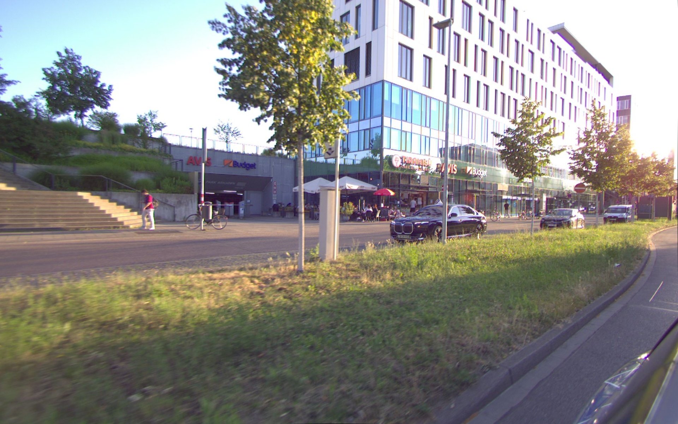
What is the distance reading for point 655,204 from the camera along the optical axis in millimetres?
38506

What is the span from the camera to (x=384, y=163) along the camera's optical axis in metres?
27.7

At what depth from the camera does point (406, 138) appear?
29332 millimetres

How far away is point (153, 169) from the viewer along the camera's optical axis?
23.9 metres

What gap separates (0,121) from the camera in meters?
18.3

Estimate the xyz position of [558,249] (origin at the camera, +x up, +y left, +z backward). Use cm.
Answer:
(-112, -615, -965)

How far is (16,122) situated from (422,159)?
89.0 feet

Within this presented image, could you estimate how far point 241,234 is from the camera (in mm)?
14637

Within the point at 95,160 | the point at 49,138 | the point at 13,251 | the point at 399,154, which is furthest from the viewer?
the point at 399,154

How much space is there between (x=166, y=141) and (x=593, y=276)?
30.3m

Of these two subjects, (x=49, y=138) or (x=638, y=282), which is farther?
(x=49, y=138)

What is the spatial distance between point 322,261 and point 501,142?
34.1 feet

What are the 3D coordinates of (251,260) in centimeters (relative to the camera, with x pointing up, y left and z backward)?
(-121, 197, -833)

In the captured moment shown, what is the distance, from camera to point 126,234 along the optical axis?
517 inches

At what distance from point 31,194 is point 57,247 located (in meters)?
7.30

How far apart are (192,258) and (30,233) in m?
8.11

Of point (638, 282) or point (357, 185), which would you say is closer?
point (638, 282)

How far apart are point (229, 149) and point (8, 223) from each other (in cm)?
2042

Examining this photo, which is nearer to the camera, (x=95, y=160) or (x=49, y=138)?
(x=49, y=138)

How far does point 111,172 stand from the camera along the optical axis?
64.0 feet

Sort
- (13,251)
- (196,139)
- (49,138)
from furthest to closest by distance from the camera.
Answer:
1. (196,139)
2. (49,138)
3. (13,251)

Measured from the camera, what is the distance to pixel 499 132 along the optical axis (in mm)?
14314

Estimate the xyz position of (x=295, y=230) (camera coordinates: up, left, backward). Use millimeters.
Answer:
(-1053, 1905, -17001)
